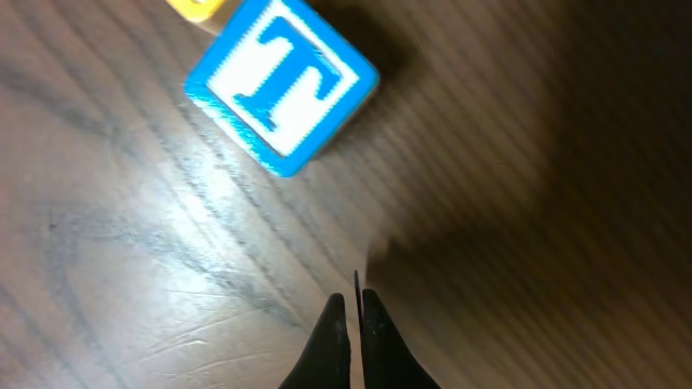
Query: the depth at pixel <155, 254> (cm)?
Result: I'd say 11.4 cm.
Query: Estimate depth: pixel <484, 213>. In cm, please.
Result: It's roughly 10.2 cm from the lens.
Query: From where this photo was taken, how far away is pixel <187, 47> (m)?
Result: 0.099 m or so.
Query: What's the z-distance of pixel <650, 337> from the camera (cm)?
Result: It's 10.6 cm away.
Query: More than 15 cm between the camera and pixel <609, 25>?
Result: No
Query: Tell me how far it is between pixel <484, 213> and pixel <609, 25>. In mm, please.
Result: Around 57 mm, point to point.
